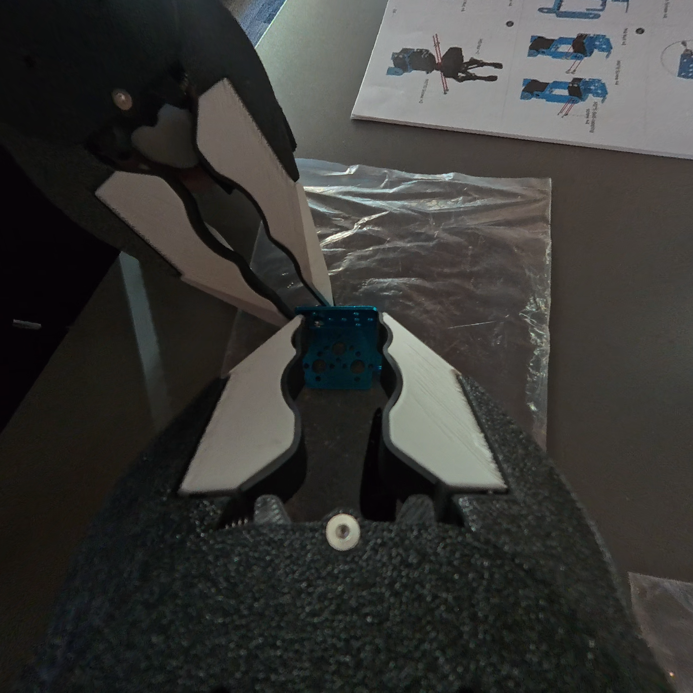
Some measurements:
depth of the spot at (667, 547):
12.9cm
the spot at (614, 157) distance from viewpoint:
18.0cm
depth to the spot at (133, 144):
12.2cm
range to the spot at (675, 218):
16.7cm
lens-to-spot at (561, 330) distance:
15.7cm
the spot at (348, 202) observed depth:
18.9cm
